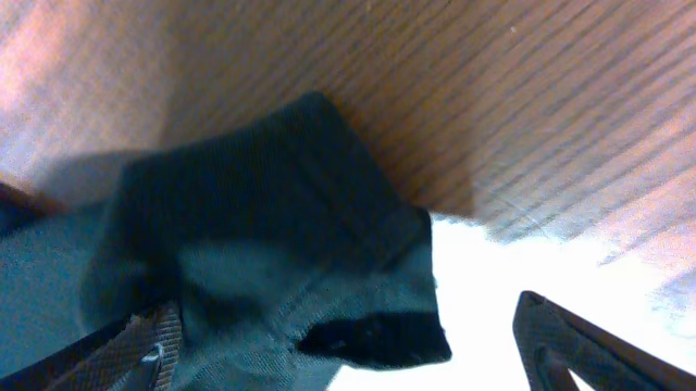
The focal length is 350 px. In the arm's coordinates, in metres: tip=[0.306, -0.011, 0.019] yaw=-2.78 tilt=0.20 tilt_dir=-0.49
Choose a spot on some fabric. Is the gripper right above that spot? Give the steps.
Fabric: pixel (255, 226)
Where the gripper would land: (346, 313)
Offset right in the image: about -0.025 m
Offset up in the image: about 0.025 m
Image right, in the arm's axes = (cos(yaw), sin(yaw)) = (cos(-2.78), sin(-2.78)) = (-0.935, -0.354)
Image up, in the arm's axes = (-sin(yaw), cos(yaw)) = (0.354, -0.935)
Move = offset right * image right + offset up * image up = -0.025 * (-0.935, -0.354) + 0.025 * (0.354, -0.935) = (0.032, -0.015) m
New position = tip + move = (0.306, -0.011) + (0.032, -0.015) = (0.338, -0.026) m
Length of the move = sqrt(0.032^2 + (-0.015)^2) = 0.035 m
Lined up (within 0.02 m)? 0.035 >= 0.02, so no
